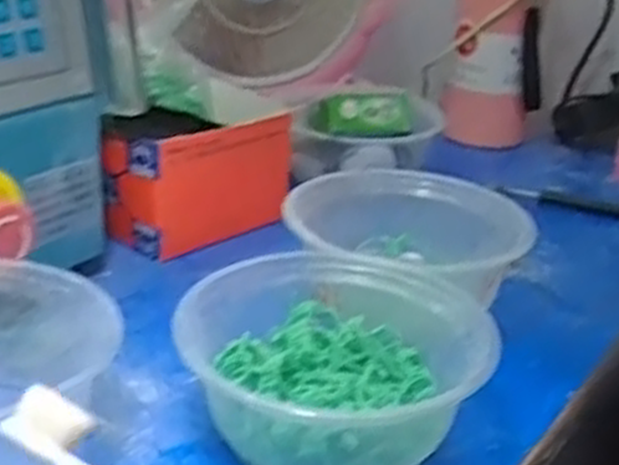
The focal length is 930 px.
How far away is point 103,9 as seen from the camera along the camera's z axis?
525mm

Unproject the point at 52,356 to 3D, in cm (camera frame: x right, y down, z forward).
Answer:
(-11.5, 5.6, 41.8)

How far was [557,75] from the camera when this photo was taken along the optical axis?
0.880 metres

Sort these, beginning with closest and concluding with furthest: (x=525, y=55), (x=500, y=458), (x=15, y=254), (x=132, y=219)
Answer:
(x=500, y=458)
(x=15, y=254)
(x=132, y=219)
(x=525, y=55)

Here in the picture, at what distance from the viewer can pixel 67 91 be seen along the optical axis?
19.49 inches

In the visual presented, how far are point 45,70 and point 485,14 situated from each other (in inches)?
16.47

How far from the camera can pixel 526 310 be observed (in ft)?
1.788

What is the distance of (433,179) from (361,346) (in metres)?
0.143

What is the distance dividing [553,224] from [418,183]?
0.555ft

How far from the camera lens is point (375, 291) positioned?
448 mm

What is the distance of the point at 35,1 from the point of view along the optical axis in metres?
0.468

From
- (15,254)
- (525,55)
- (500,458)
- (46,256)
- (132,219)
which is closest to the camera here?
(500,458)

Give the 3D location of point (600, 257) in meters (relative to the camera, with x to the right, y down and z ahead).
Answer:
(0.197, 0.017, 0.623)

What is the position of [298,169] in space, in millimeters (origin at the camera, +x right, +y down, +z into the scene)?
(-8, -47, 706)

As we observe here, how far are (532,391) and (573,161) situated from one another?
37.2 centimetres

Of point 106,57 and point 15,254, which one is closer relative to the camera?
point 15,254

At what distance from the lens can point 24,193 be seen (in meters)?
0.483

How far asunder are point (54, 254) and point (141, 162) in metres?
0.076

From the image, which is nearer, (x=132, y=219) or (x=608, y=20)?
(x=132, y=219)

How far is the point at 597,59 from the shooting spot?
0.856 m

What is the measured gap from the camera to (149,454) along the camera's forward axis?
404 mm

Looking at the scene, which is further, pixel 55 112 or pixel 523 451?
pixel 55 112

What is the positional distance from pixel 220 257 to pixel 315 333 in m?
0.188
